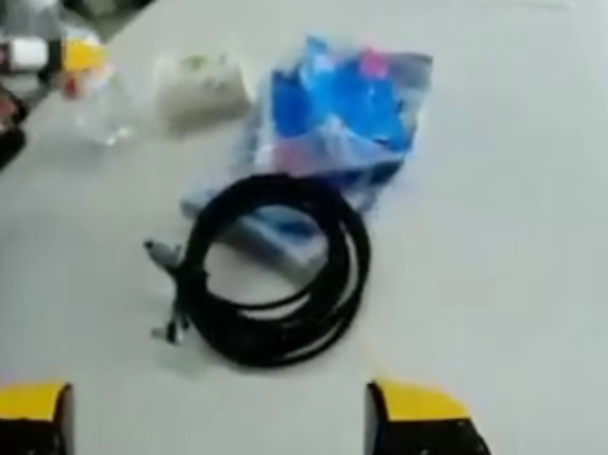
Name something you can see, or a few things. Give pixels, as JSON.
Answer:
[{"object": "coiled black cable", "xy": [280, 268]}]

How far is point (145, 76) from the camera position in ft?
1.531

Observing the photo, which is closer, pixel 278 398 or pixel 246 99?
pixel 278 398

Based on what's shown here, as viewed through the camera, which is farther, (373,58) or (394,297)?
(373,58)

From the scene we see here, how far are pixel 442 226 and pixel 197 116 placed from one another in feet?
0.822

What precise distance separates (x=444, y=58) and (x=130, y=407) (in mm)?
380

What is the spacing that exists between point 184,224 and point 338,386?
0.526 ft

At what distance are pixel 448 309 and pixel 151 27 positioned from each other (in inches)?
25.01

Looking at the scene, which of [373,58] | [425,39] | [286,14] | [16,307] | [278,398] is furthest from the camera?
[286,14]

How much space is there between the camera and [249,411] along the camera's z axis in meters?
0.189

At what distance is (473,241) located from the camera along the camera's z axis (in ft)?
0.746

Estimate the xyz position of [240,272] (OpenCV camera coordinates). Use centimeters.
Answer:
(-3.8, 2.8, 24.6)

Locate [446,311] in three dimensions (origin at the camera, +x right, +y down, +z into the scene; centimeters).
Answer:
(7.7, 4.4, 20.5)

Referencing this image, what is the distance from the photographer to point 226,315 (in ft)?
0.675

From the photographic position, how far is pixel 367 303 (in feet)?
0.715

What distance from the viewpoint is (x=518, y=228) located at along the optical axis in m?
0.226

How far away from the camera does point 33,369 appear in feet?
0.722

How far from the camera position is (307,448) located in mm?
173
